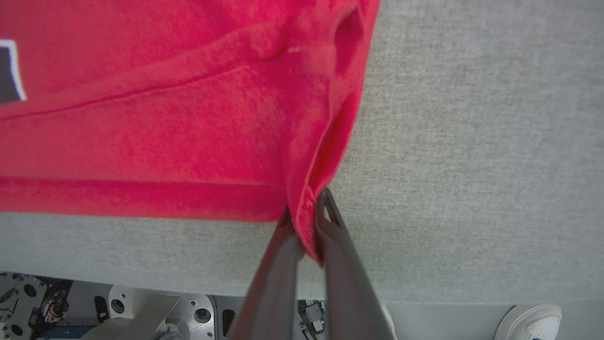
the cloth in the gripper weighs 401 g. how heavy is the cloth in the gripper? 401 g
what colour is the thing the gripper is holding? bright red
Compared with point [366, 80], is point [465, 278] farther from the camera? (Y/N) Y
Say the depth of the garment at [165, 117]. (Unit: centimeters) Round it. Around 9 cm
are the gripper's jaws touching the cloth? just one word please yes
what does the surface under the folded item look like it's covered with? it looks like it's covered in woven fabric.
